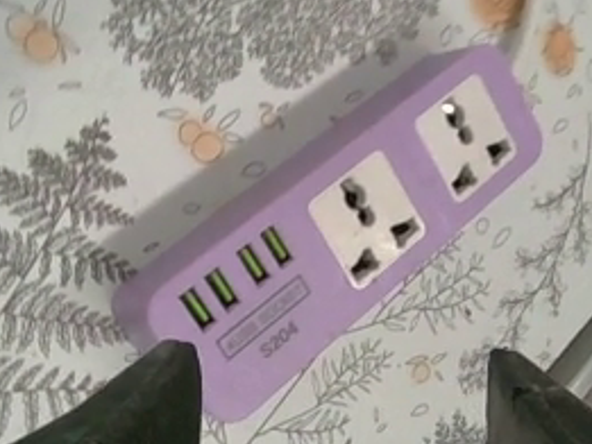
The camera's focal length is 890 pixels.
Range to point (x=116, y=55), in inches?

11.0in

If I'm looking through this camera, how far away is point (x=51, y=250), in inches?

10.6in

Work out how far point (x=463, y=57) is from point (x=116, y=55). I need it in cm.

11.6cm

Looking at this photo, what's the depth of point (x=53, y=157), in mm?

270mm

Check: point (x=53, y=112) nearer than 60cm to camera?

Yes

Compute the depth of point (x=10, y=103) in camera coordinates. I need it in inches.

10.4in

